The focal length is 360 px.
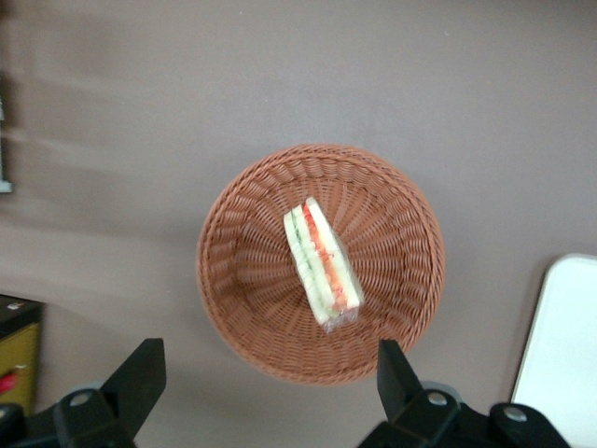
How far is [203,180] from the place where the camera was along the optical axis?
1.551 ft

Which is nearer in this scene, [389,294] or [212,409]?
[389,294]

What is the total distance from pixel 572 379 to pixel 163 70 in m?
0.678

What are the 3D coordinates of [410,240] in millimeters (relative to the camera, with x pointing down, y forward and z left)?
(14, 448, -136)

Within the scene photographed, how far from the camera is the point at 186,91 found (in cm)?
45.7

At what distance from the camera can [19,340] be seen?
464 mm

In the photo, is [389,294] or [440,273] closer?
[440,273]

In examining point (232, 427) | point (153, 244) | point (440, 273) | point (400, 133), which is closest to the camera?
point (440, 273)

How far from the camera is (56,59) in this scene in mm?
457

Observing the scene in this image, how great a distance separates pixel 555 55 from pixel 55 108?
63.0 centimetres

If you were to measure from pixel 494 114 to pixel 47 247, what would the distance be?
0.614m

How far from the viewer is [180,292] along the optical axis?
495 millimetres

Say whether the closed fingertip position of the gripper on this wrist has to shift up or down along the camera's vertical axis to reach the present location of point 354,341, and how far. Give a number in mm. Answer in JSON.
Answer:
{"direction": "down", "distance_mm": 95}

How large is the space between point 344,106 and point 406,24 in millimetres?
122

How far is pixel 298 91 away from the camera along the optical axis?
0.453m

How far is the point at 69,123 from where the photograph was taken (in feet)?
1.533

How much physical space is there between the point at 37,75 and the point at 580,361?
80.7 cm

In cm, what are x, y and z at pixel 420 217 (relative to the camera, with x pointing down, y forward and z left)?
(-1.4, 41.2, -13.6)

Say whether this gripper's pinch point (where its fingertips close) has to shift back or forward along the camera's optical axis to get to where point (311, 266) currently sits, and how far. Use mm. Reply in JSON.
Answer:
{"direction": "forward", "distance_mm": 226}

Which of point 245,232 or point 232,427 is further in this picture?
point 232,427

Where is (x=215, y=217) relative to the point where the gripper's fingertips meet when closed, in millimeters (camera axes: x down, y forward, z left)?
(-65, 259, 88)

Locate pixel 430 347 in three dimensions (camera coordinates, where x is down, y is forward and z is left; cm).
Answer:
(16.3, 49.3, -17.7)

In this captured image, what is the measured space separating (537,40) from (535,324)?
1.176 ft

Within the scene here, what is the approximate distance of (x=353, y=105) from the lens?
0.454 metres

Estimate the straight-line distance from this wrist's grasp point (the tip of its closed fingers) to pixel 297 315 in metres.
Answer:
0.322

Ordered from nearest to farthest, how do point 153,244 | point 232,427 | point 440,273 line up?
point 440,273, point 153,244, point 232,427

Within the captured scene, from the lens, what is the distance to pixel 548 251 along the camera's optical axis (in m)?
0.471
